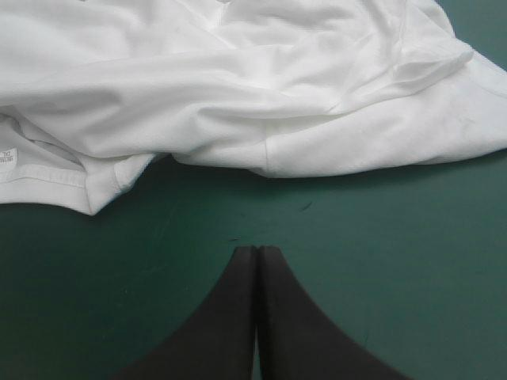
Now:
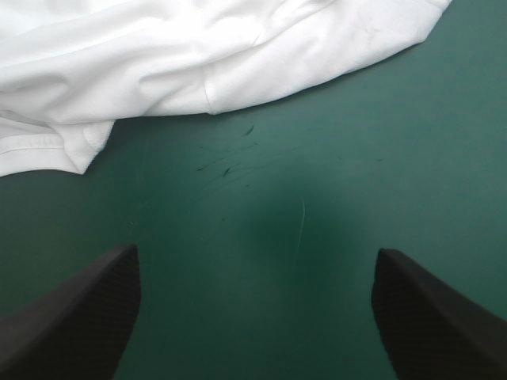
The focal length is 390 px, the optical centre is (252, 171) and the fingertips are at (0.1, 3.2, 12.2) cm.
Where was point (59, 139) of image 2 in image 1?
[83, 177]
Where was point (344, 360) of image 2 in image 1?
out of view
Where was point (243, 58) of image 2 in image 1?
[314, 124]
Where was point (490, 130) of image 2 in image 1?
out of view
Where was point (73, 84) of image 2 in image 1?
[126, 106]
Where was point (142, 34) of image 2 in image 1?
[215, 76]
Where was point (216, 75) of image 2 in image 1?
[281, 134]
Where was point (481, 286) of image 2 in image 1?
out of view
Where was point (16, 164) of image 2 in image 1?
[24, 192]
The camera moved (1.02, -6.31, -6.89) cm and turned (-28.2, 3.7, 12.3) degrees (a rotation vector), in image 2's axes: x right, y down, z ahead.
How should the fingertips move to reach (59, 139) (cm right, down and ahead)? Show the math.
Same point in image 1: (83, 177)
Lens distortion: small
Without the rotation = (83, 177) rotated by (28.2, -3.7, -12.3) degrees = (17, 15)
Shift in y = 15 - 139 = -124 px
Pixels from centre = 15 - 171 = -156 px
Depth = (focal length * move down - pixels from centre * move ahead) / shift = (390 * (-6.31) - (-156) * (-6.89)) / (-124) = (-2460.9 - 1074.84) / (-124) = -3535.74 / (-124) = 28.5 cm
Right of the camera ~ -13.9 cm
Down from the camera ~ -2.4 cm
Offset = (right, down, depth) - fingertips = (-13.9, -2.4, 28.5) - (0.1, 3.2, 12.2) = (-14.0, -5.6, 16.3) cm
Between the fingers? no
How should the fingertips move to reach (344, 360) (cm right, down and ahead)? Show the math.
Same point in image 1: out of view, so can't triangulate
Depth ~ 25.7 cm
Right of the camera ~ 6.0 cm
Down from the camera ~ 12.3 cm
Offset = (right, down, depth) - fingertips = (6.0, 12.3, 25.7) - (0.1, 3.2, 12.2) = (5.9, 9.1, 13.5) cm
Between the fingers? no
